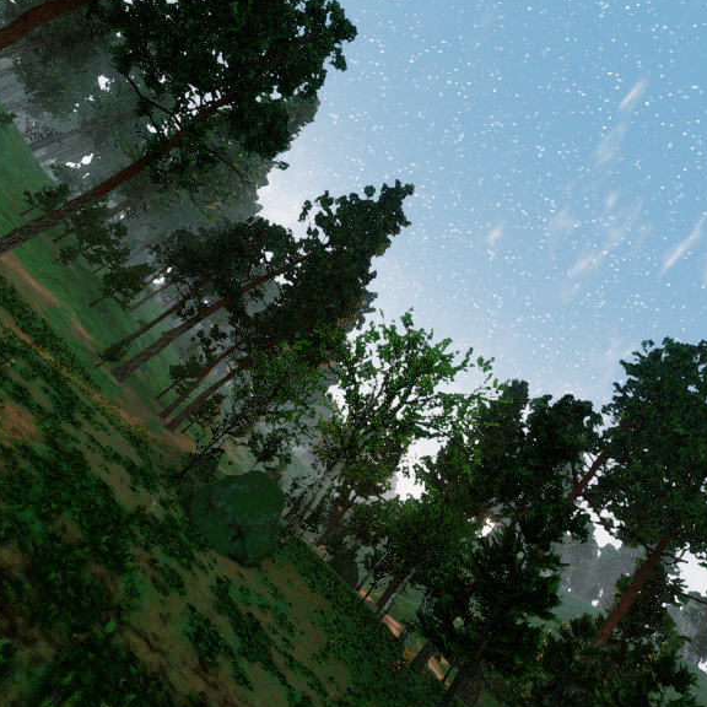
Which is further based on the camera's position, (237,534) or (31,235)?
(31,235)

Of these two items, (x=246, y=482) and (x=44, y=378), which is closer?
(x=44, y=378)

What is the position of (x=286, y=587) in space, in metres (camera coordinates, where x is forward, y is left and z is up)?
(24.67, 4.23, -14.96)

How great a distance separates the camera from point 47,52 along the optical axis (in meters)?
65.0

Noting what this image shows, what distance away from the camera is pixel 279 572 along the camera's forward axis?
25765 millimetres

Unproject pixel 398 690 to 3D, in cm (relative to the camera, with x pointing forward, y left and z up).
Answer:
(2235, -267, -1989)

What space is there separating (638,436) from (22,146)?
9825cm

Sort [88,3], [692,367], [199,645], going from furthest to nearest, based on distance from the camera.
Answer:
[692,367] > [88,3] > [199,645]

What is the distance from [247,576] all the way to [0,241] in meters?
27.9

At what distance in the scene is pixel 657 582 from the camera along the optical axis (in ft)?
123

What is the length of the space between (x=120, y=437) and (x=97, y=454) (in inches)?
264

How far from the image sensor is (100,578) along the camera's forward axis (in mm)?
10803

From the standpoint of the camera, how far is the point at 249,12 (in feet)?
90.8

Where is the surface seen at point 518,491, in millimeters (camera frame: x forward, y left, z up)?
(28878, -12499, -10478)

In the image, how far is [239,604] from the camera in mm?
18694

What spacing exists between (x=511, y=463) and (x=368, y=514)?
24768 millimetres

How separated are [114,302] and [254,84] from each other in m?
41.9

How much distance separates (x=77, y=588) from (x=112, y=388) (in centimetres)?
3145

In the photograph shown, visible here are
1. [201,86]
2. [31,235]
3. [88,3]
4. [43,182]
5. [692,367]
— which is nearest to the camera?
[88,3]

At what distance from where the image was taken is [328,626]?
2336cm

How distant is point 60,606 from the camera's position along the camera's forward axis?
28.2ft

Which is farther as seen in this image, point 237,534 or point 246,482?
point 246,482

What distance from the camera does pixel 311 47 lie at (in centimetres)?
3520
